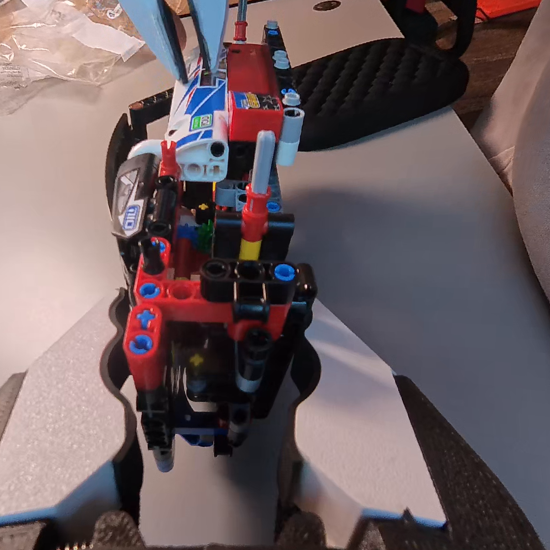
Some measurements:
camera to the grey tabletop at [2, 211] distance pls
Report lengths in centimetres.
It's about 31.4 cm away.
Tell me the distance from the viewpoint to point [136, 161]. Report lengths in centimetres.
That's 13.0 cm.
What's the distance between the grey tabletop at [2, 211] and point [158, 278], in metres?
Estimated: 0.320 m.
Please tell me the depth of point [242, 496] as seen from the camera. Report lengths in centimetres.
That's 15.3 cm.
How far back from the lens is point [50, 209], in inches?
12.2 in from the camera.
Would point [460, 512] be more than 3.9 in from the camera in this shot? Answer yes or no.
no
